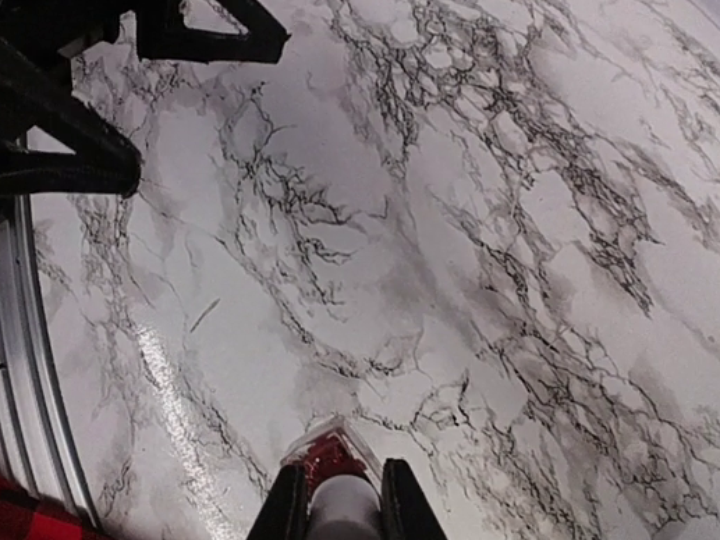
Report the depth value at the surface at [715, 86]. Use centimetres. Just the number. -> 35.1
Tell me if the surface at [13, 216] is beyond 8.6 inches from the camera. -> Yep.
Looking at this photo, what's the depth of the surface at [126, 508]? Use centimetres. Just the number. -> 25.4
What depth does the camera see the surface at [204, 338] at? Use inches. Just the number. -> 11.5
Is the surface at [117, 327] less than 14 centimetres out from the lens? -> Nope.
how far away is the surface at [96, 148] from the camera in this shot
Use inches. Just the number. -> 4.1
